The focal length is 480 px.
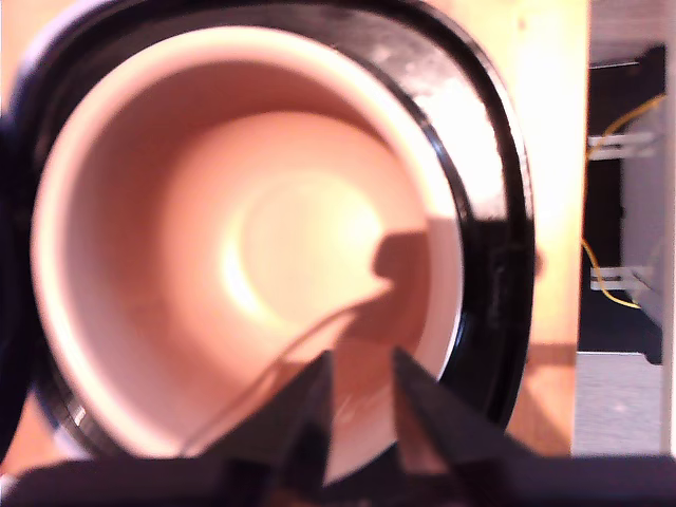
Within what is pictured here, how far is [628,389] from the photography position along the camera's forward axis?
2.584 ft

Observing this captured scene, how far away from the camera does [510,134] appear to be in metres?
0.164

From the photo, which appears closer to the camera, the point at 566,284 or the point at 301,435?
the point at 301,435

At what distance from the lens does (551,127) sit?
0.303 meters

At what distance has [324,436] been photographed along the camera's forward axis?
0.114m

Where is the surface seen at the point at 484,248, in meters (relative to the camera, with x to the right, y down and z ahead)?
(0.050, -0.001, 0.168)

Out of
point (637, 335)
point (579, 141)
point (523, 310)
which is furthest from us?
point (637, 335)

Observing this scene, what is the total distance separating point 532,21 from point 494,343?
0.225 m

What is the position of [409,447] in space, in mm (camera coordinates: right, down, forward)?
(15, 44, 108)

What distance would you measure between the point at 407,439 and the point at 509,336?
0.075 metres

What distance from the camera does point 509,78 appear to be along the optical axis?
305mm

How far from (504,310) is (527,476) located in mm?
119

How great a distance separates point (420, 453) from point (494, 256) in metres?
0.089

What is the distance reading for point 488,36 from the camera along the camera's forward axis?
30.4 cm

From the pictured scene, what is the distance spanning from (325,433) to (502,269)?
0.088 m

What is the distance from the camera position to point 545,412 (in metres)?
0.333

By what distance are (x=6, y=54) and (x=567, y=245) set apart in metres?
0.380

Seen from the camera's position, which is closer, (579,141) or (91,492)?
(91,492)

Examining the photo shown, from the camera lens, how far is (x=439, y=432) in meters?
0.086

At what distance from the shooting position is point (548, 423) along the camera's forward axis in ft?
1.094

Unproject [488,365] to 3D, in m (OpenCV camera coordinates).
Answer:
(0.053, 0.041, 0.173)

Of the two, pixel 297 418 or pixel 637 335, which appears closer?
pixel 297 418

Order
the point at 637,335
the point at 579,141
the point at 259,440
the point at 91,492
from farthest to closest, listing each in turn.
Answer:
the point at 637,335
the point at 579,141
the point at 259,440
the point at 91,492
